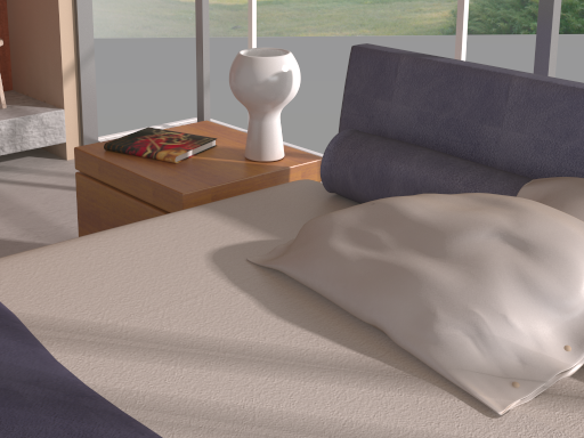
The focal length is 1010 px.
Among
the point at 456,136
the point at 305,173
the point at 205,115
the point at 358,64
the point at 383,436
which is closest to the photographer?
the point at 383,436

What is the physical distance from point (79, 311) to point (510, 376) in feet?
2.89

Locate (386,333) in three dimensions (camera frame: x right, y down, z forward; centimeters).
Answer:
(18, 22, 203)

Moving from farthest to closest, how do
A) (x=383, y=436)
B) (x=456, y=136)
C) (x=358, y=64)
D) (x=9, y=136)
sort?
(x=9, y=136), (x=358, y=64), (x=456, y=136), (x=383, y=436)

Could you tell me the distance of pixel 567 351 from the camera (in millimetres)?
1938

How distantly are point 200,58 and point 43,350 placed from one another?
251 cm

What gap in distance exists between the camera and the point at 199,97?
14.3ft

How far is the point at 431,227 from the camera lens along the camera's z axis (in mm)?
2151

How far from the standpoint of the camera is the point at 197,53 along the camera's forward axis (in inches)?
169

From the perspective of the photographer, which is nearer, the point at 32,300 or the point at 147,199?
the point at 32,300

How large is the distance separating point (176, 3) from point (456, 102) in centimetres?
1953

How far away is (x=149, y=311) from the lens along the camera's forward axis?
215cm

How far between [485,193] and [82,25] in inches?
123

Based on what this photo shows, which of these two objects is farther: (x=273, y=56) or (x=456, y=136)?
(x=273, y=56)

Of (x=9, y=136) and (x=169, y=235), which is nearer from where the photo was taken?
(x=169, y=235)

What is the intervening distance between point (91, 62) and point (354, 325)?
3285mm

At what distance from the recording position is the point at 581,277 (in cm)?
198

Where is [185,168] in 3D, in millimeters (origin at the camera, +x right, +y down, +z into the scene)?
(-331, -157, 3125)

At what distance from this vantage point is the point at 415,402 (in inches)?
72.4

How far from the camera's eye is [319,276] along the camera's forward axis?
220 centimetres

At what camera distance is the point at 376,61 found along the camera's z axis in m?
2.90

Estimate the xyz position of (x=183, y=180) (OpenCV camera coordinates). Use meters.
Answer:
(-0.33, -0.11, 3.01)

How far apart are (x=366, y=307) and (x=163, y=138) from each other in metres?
1.47
